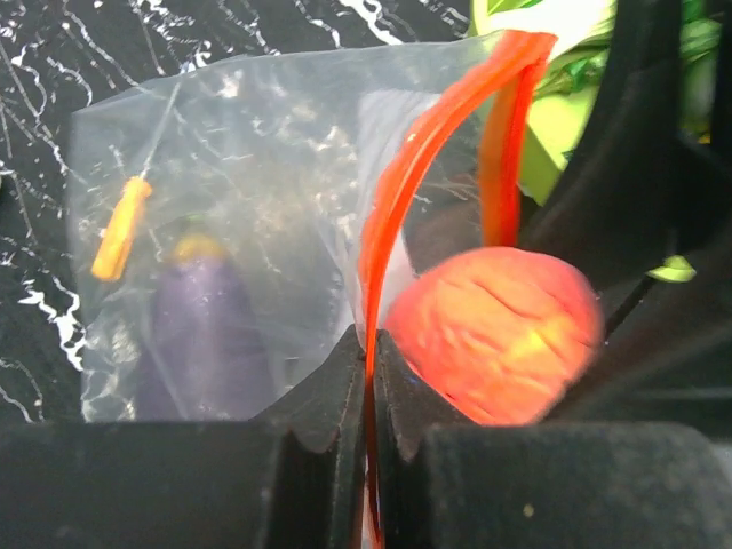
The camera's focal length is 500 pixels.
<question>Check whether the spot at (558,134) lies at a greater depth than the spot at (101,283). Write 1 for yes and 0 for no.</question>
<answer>1</answer>
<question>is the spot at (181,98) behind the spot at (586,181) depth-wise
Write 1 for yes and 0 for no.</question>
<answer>1</answer>
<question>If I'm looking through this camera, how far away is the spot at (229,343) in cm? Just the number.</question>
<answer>31.8</answer>
